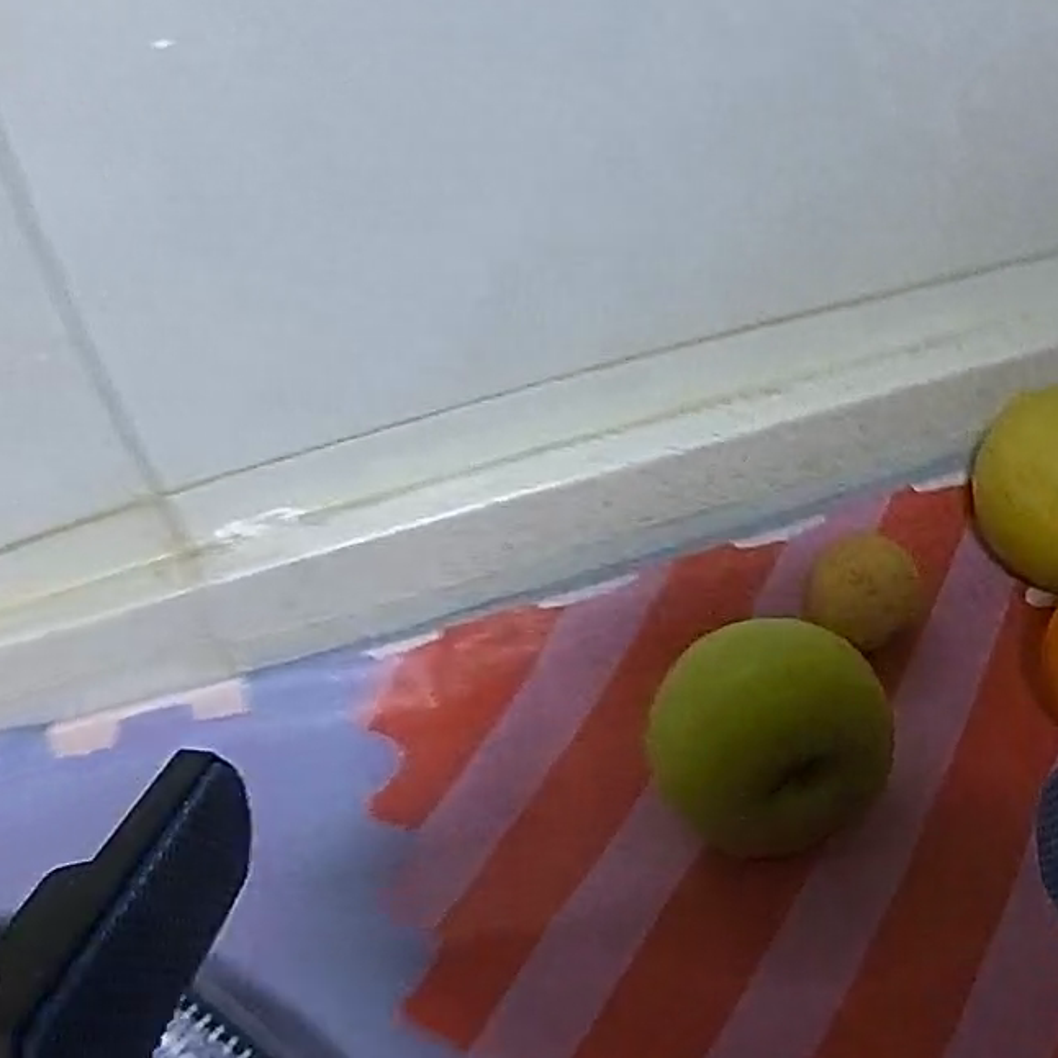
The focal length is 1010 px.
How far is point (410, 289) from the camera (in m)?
0.217
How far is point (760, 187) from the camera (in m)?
0.225
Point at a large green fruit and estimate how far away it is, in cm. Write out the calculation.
Location: (765, 739)
Opposite edges: (684, 819), (854, 650)
Size in pixels = √((854 - 684)² + (819 - 650)²) = 240 px
True size ≈ 4.6 cm
Depth = focal length · true size / size in pixels = 1010 · 4.6 / 240 = 19.4 cm
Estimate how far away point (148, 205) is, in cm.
18.7
